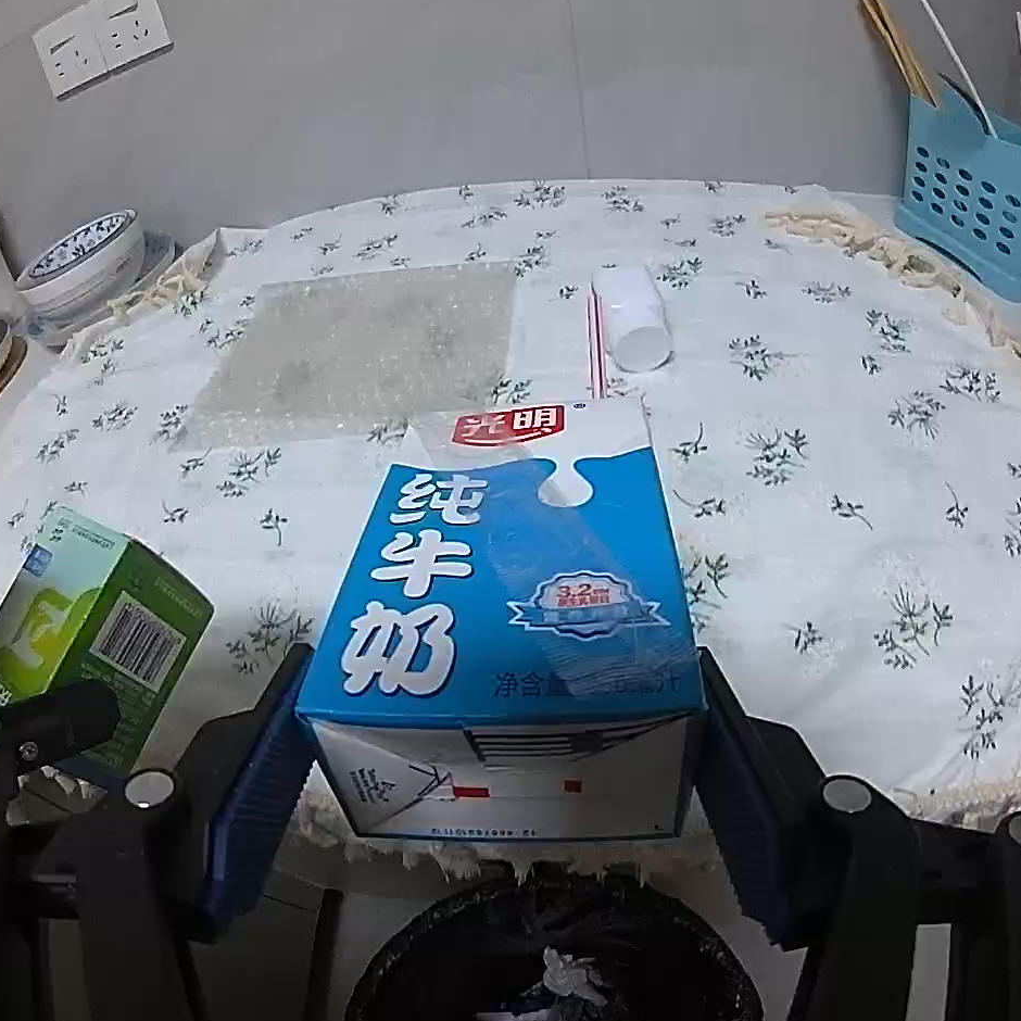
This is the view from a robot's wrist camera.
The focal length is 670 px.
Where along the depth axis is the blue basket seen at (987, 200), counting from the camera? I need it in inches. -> Its depth is about 15.5 inches.
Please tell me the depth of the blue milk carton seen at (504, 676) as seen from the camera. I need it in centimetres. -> Approximately 9.9 centimetres.
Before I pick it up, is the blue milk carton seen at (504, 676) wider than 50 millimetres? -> yes
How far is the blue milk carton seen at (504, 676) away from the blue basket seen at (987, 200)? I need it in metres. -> I'd say 0.551 metres.
